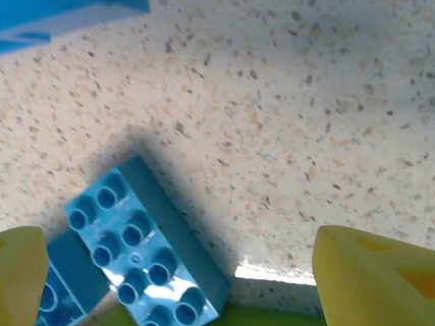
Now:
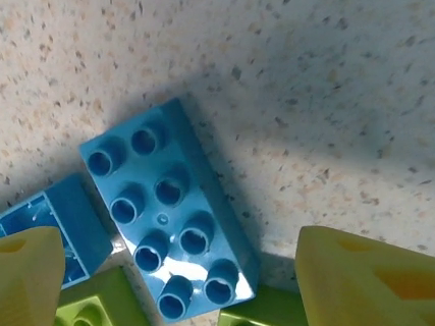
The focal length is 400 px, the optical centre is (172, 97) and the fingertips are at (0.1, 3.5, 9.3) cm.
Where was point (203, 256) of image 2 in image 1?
[167, 285]
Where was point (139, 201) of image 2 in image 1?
[114, 246]
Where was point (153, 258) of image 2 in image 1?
[131, 292]
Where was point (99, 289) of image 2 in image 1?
out of view
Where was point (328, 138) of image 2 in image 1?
[263, 170]
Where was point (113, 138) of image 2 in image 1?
[85, 197]
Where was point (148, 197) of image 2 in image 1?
[120, 242]
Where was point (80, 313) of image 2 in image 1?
out of view
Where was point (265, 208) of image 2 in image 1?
[225, 237]
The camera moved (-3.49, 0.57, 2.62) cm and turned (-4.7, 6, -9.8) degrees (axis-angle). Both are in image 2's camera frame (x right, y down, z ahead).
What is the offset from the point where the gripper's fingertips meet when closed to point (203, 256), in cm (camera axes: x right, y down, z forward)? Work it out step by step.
Match in image 1: (167, 285)
Lens distortion: small
Corrected for the turn = (167, 285) rotated by (4.7, -6, 9.8) degrees = (97, 241)
Parallax in x = 97 - 203 = -106 px
Pixels from centre = 97 - 172 = -75 px
Depth = (focal length × move right - pixels from centre × move ahead) / parallax = (400 × (-3.49) - (-75) × 2.62) / (-106) = (-1396 - (-196.5)) / (-106) = -1199.5 / (-106) = 11.3 cm
Right of the camera = (x - centre x) × depth / focal length = (203 - 172) × 11.3 / 400 = 0.9 cm
Down from the camera = (y - centre y) × depth / focal length = (256 - 97) × 11.3 / 400 = 4.5 cm
Offset = (right, down, depth) - fingertips = (0.9, 4.5, 11.3) - (0.1, 3.5, 9.3) = (0.8, 1.0, 2.0) cm
Between the fingers? no
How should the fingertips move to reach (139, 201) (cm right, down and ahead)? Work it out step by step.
Match in image 1: (114, 246)
Lens distortion: small
Corrected for the turn = (114, 246) rotated by (4.7, -6, 9.8) degrees = (51, 197)
Parallax in x = 51 - 139 = -88 px
Pixels from centre = 51 - 172 = -121 px
Depth = (focal length × move right - pixels from centre × move ahead) / parallax = (400 × (-3.49) - (-121) × 2.62) / (-88) = (-1396 - (-317.02)) / (-88) = -1078.98 / (-88) = 12.3 cm
Right of the camera = (x - centre x) × depth / focal length = (139 - 172) × 12.3 / 400 = -1.0 cm
Down from the camera = (y - centre y) × depth / focal length = (201 - 97) × 12.3 / 400 = 3.2 cm
Offset = (right, down, depth) - fingertips = (-1.0, 3.2, 12.3) - (0.1, 3.5, 9.3) = (-1.1, -0.3, 3.0) cm
Between the fingers? no
